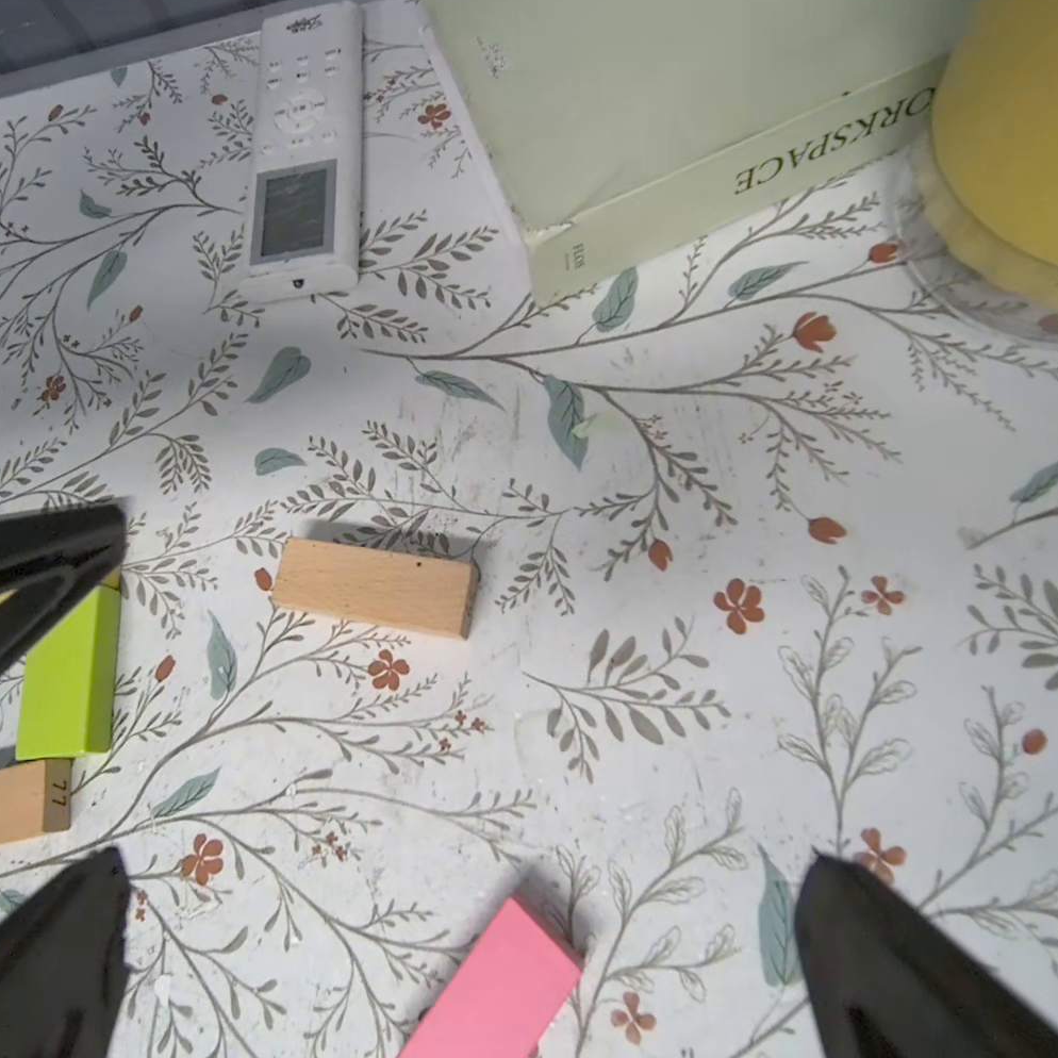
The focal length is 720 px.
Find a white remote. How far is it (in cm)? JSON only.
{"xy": [308, 94], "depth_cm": 34.8}
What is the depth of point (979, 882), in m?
0.212
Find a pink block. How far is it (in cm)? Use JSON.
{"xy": [472, 1043], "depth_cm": 21.3}
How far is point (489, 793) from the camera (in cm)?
24.8
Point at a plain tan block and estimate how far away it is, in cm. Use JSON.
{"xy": [344, 581], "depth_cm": 26.9}
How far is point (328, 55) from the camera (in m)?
0.355
